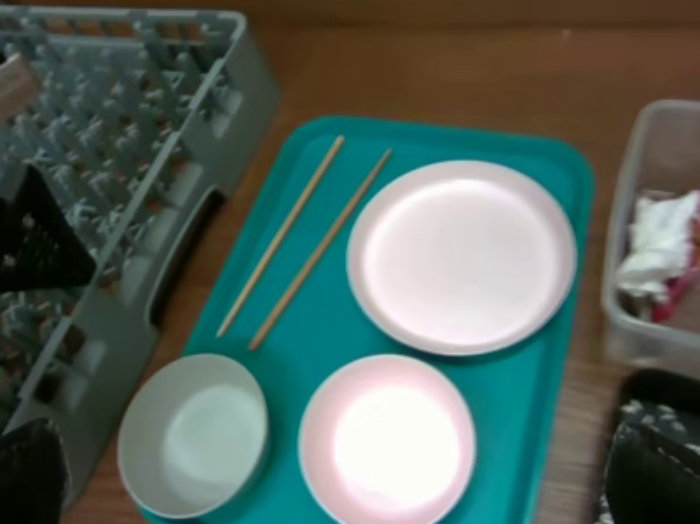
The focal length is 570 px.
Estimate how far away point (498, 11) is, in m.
0.606
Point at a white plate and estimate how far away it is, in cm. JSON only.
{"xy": [461, 252], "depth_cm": 49.5}
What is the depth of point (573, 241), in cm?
45.9
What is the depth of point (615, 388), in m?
0.415
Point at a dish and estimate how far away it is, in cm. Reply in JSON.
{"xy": [386, 427], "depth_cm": 42.7}
